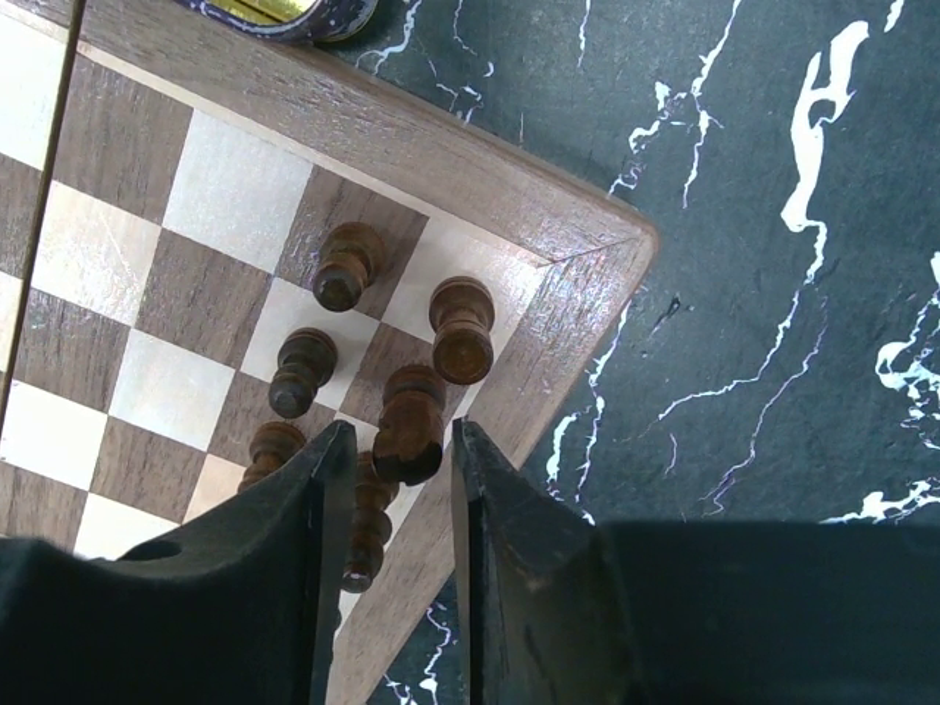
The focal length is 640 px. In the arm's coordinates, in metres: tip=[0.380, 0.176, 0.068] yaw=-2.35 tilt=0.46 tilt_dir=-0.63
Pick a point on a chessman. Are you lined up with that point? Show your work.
Chessman: pixel (403, 456)
Spot straight below the gripper: (399, 434)
Gap right in the picture ≈ 0.001 m
Gap up in the picture ≈ -0.001 m
Picture right, in the arm's axes = (cos(yaw), sin(yaw)) = (cos(-2.35), sin(-2.35)) = (-0.703, -0.711)
Picture up, in the arm's axes = (-sin(yaw), cos(yaw)) = (0.711, -0.703)
Move = gap right × picture right + gap up × picture up = 0.001 × (-0.703, -0.711) + (-0.001) × (0.711, -0.703) = (-0.001, 0.000) m
New position = tip + move = (0.380, 0.176) + (-0.001, 0.000) = (0.379, 0.176) m
Length of the move = √((-0.001)² + 0.000²) = 0.001 m
Lined up (within 0.02 m)? 0.001 < 0.02, so yes
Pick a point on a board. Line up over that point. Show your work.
Board: pixel (226, 146)
Spot straight below the gripper: (399, 434)
Gap right in the picture ≈ -0.041 m
Gap up in the picture ≈ 0.062 m
Picture right, in the arm's axes = (cos(yaw), sin(yaw)) = (cos(-2.35), sin(-2.35)) = (-0.703, -0.711)
Picture up, in the arm's axes = (-sin(yaw), cos(yaw)) = (0.711, -0.703)
Move = gap right × picture right + gap up × picture up = -0.041 × (-0.703, -0.711) + 0.062 × (0.711, -0.703) = (0.073, -0.014) m
New position = tip + move = (0.380, 0.176) + (0.073, -0.014) = (0.453, 0.162) m
Length of the move = √(0.073² + (-0.014)²) = 0.074 m
Lined up already (within 0.02 m)? 0.074 ≥ 0.02, so no
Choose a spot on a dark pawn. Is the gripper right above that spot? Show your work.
Dark pawn: pixel (309, 351)
Spot straight below the gripper: (399, 434)
Gap right in the picture ≈ -0.025 m
Gap up in the picture ≈ 0.012 m
Picture right, in the arm's axes = (cos(yaw), sin(yaw)) = (cos(-2.35), sin(-2.35)) = (-0.703, -0.711)
Picture up, in the arm's axes = (-sin(yaw), cos(yaw)) = (0.711, -0.703)
Move = gap right × picture right + gap up × picture up = -0.025 × (-0.703, -0.711) + 0.012 × (0.711, -0.703) = (0.026, 0.009) m
New position = tip + move = (0.380, 0.176) + (0.026, 0.009) = (0.406, 0.185) m
Length of the move = √(0.026² + 0.009²) = 0.028 m
Lined up (within 0.02 m)? 0.028 ≥ 0.02, so no
